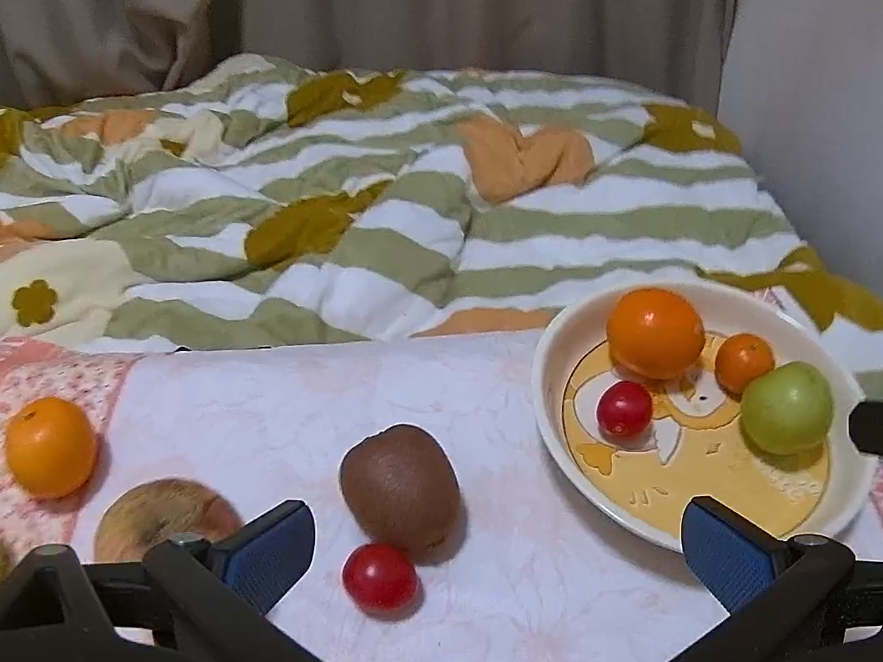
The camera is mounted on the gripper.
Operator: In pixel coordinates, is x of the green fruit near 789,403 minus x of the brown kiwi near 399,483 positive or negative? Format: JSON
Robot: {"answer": "positive"}
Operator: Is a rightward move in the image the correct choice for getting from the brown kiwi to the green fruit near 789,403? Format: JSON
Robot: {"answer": "yes"}
